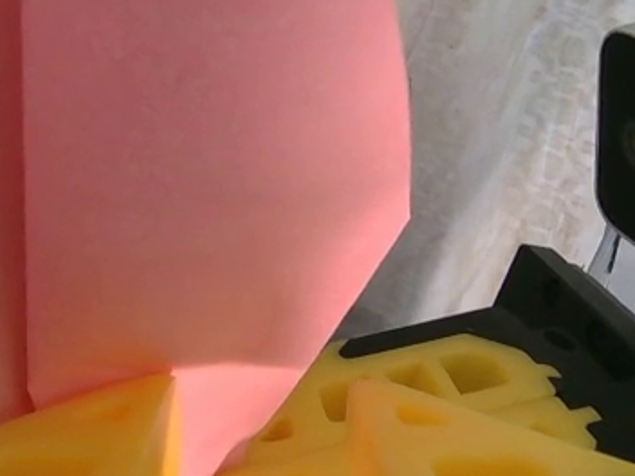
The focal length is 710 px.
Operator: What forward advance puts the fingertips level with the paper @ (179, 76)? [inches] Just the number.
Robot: 0.2
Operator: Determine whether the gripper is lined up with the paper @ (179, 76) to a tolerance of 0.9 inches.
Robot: no
